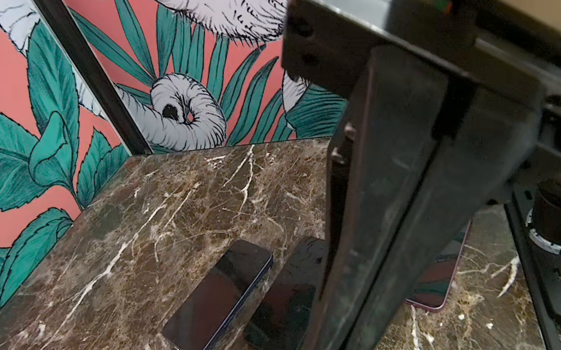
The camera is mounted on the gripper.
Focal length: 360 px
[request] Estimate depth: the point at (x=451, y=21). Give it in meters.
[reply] Close to 0.089 m.
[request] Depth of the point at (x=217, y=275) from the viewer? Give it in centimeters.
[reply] It's about 48.0 cm away.
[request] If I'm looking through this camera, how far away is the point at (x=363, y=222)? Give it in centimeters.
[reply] About 8.7 cm from the camera.
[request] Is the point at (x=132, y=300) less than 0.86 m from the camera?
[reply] Yep
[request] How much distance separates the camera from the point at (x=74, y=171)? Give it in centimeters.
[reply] Maybe 75.7 cm.
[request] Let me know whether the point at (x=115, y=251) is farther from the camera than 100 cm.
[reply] Nope
